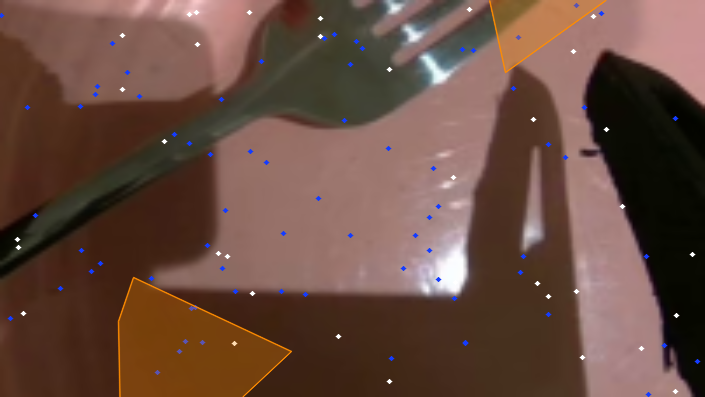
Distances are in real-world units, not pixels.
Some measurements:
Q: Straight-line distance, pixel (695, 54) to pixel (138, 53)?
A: 9.4 cm
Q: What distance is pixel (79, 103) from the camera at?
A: 13.2 cm
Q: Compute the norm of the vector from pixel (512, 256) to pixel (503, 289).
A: 0.6 cm
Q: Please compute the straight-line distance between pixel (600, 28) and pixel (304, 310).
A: 7.0 cm
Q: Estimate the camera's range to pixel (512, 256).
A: 14.7 cm
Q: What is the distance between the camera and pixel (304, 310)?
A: 14.3 cm
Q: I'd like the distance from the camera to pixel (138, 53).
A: 13.6 cm
